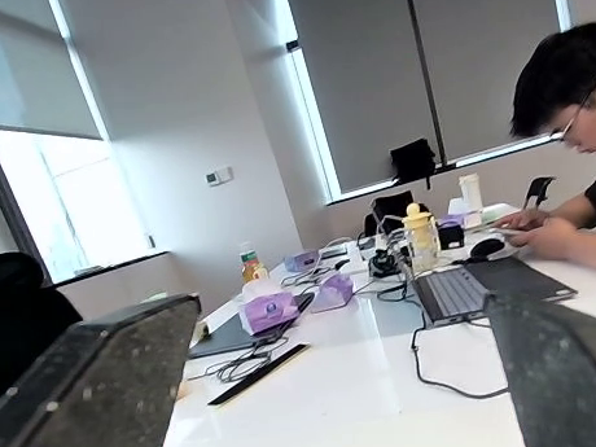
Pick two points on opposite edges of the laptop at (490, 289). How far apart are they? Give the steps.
Physical span ≈ 27.3 cm
Endpoints: (417, 296), (562, 283)
Span in the image = √((562 - 417)² + (296 - 283)²) = 146 px
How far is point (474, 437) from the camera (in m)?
0.390
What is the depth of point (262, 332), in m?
0.885
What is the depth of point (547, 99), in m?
0.796
